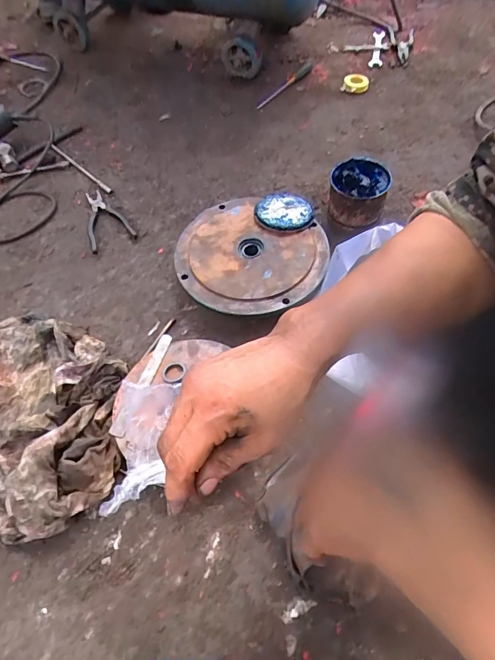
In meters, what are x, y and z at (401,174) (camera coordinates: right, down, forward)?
(0.355, -0.358, 0.960)

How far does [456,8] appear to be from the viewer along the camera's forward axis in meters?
1.209

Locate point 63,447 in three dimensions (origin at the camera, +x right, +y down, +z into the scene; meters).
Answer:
(-0.288, 0.184, 0.651)

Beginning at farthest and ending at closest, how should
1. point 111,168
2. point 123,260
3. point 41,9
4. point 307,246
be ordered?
1. point 41,9
2. point 111,168
3. point 123,260
4. point 307,246

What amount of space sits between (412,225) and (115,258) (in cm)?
67.3

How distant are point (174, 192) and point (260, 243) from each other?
312mm

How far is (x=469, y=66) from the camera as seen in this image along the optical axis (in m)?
1.106

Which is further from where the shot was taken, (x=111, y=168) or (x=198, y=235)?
(x=111, y=168)

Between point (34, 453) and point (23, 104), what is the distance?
4.077 feet

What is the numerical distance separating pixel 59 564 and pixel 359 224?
79.5 cm

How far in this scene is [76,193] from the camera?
1.060 m

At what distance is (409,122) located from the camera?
3.430 ft

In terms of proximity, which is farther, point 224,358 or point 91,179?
point 91,179

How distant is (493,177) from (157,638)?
0.650m

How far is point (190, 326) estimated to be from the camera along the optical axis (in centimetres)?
79.8

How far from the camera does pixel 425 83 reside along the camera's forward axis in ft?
3.645

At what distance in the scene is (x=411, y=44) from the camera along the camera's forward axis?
1.154 meters

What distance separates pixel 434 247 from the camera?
13.98 inches

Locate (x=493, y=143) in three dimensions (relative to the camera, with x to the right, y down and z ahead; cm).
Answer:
(19.7, -14.9, 33.3)

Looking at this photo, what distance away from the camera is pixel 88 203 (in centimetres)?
98.2

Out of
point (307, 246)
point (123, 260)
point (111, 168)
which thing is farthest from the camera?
point (111, 168)

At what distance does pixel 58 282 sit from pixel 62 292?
0.096ft

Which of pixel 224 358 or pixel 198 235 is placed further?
pixel 198 235
